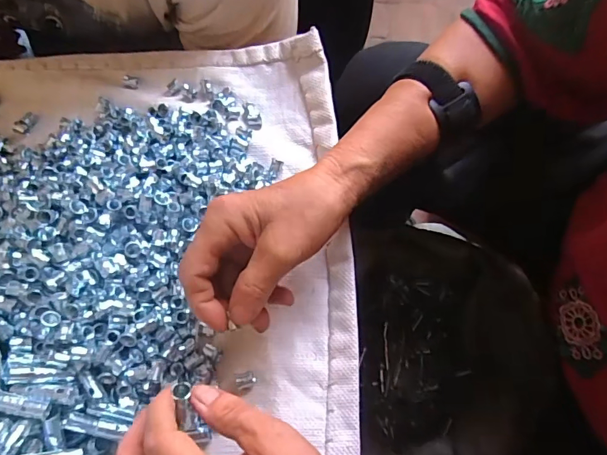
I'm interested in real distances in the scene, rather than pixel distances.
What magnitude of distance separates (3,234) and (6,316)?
0.204 feet

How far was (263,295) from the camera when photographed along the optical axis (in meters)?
0.26

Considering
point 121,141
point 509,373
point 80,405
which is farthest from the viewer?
point 509,373

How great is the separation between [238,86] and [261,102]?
0.03 meters

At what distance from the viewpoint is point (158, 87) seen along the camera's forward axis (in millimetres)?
423

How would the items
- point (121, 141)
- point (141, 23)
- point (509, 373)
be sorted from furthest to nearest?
point (509, 373), point (141, 23), point (121, 141)

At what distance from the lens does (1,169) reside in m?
0.38

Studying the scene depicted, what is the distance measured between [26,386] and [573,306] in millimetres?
390

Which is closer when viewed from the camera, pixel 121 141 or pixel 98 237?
pixel 98 237

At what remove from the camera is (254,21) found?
17.43 inches

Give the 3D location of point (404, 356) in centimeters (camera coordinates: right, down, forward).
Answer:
(14.8, 18.9, 64.9)

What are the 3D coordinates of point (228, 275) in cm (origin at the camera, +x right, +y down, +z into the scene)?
(-5.1, 3.2, 30.0)

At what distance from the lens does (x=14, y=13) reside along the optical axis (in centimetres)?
46.7

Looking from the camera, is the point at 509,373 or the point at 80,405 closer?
the point at 80,405

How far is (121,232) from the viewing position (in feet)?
1.07

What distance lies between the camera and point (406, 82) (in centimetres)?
32.0

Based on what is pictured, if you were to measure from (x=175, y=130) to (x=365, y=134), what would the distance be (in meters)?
0.17

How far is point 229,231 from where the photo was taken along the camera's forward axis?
0.26 metres

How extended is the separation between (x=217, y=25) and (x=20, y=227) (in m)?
0.26

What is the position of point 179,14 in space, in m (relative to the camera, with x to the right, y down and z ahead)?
(-0.124, -0.213, 0.442)

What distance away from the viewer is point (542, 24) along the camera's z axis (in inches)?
11.76

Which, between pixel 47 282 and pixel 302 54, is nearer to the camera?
pixel 47 282

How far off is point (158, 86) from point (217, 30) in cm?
8.3
